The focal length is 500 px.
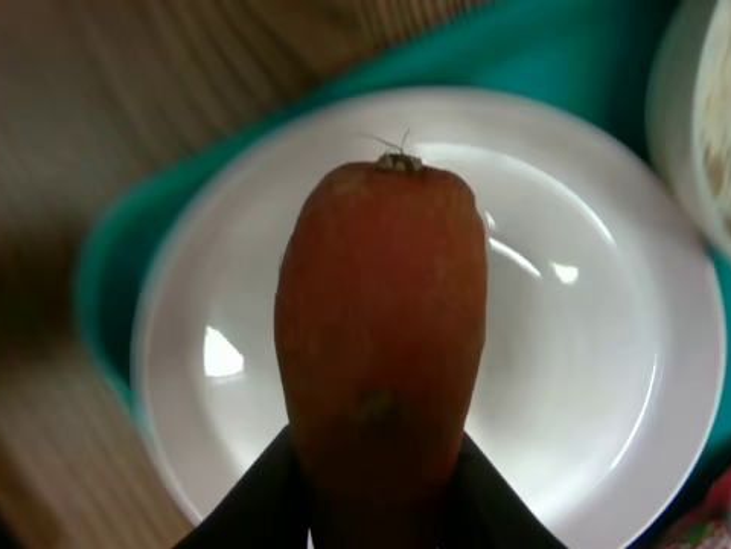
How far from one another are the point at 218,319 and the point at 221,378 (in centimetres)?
2.2

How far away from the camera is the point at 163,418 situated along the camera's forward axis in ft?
0.534

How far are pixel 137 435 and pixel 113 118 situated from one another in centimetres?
11.5

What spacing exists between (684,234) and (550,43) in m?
0.072

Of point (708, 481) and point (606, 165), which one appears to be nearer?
point (606, 165)

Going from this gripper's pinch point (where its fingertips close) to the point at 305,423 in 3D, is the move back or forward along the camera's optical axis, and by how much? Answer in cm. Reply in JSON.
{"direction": "back", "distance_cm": 2.1}

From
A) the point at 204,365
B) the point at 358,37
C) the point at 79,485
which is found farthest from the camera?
the point at 79,485

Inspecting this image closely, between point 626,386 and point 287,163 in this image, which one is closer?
point 287,163

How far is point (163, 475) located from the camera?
0.542 feet

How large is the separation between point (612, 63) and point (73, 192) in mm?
174

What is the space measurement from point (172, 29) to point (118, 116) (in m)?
0.032

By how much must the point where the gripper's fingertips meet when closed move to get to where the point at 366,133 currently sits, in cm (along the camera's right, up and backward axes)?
(-0.1, 7.7, -5.6)

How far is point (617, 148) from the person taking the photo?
0.490 feet

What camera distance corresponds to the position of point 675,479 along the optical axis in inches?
6.75

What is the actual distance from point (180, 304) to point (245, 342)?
0.081 ft

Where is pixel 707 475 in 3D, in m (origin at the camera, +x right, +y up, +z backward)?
(0.128, -0.075, -0.180)

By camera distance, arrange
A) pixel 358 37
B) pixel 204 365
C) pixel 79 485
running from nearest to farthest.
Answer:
1. pixel 358 37
2. pixel 204 365
3. pixel 79 485

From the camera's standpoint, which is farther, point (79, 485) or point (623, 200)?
point (79, 485)

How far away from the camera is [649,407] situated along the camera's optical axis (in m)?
0.173

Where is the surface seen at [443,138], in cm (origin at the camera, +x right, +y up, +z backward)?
(2.4, 4.1, -15.0)

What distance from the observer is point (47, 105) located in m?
0.153

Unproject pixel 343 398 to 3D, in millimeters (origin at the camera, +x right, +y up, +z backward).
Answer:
(-3, -18, -70)

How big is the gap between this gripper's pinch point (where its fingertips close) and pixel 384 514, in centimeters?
2.1

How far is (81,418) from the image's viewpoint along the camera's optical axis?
18.6cm

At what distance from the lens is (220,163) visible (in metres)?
0.154

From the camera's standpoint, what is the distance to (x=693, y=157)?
0.129 m

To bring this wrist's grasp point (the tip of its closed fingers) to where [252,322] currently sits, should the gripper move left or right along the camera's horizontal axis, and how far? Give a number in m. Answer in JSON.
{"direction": "left", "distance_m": 0.039}
